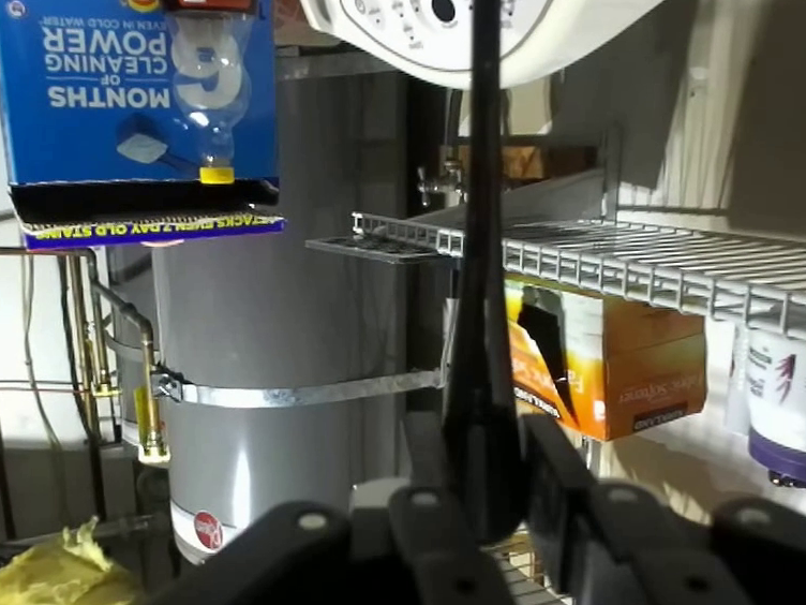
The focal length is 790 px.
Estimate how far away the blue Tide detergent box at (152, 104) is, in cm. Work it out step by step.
Physical size ≈ 29.0 cm
Edge pixels: (3, 111), (275, 100)
Size in pixels = sqrt((275 - 3)^2 + (111 - 100)^2) = 272 px
Depth = focal length * physical size / size in pixels = 790 * 29.0 / 272 = 84.2 cm
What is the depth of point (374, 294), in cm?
142.2
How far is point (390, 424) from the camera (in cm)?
149.6
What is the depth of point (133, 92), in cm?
85.1
